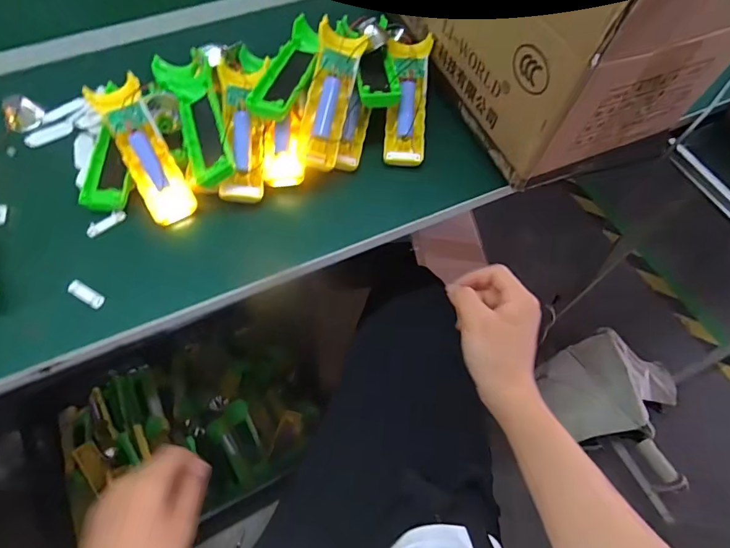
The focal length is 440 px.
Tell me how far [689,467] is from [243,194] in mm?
1499

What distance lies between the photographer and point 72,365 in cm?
38.6

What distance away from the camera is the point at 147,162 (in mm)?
437

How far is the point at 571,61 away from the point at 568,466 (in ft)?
1.024

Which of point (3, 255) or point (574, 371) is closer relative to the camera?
point (3, 255)

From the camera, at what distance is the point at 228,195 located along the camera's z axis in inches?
17.32

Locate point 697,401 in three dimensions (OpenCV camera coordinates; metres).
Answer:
(0.955, 0.365, 1.304)

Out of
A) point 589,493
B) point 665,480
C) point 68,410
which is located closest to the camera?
point 589,493

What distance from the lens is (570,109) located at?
1.230ft

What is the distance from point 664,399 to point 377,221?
3.007 ft

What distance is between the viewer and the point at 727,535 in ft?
3.915

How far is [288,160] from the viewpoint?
45.8cm

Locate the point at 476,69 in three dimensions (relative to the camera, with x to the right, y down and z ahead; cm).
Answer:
(11.5, -21.2, 46.3)

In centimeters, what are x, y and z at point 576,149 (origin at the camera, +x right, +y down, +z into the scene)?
(20.7, -12.2, 44.2)

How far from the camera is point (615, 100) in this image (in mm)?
393

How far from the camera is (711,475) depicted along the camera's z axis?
1253 millimetres

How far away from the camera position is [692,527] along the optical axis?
1.276m

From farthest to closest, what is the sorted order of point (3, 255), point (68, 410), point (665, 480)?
1. point (68, 410)
2. point (665, 480)
3. point (3, 255)

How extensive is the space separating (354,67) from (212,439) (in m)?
0.866

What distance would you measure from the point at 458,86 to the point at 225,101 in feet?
0.841

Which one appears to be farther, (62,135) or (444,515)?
(62,135)

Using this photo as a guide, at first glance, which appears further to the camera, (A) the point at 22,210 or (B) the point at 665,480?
(B) the point at 665,480

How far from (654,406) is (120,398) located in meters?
1.270
